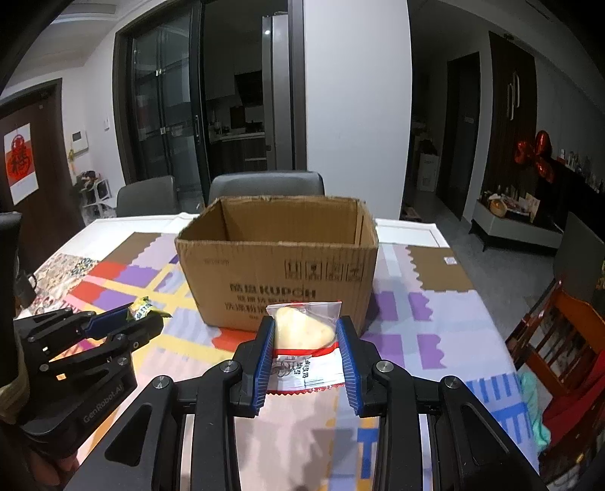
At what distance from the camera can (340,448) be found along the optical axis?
0.189m

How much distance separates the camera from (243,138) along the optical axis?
3.090 m

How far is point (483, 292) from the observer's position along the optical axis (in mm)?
1362

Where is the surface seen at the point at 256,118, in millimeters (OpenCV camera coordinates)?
(-779, -2238, 3141)

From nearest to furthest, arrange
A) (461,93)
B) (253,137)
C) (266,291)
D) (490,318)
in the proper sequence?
(266,291)
(490,318)
(461,93)
(253,137)

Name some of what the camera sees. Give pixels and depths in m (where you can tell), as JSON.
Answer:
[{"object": "cardboard box", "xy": [280, 264], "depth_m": 0.244}, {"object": "pale yellow pastry", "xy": [303, 329], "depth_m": 0.114}, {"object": "candy", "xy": [141, 307], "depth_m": 0.150}, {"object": "orange wooden chair", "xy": [560, 332]}]

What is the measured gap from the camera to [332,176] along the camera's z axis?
1.327 meters

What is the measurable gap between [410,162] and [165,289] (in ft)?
11.733

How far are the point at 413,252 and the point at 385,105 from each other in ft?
3.321

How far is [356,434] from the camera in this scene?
20.0cm

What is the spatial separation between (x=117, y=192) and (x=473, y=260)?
329.5cm

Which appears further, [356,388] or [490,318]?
[490,318]

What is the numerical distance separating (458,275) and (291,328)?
44.5 centimetres

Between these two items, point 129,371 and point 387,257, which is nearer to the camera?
point 129,371

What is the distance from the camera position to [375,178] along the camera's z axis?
4.236ft

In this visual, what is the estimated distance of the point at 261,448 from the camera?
188 mm

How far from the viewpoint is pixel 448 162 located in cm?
261.3

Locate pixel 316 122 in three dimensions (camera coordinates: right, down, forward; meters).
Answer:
(0.059, -0.773, 1.149)
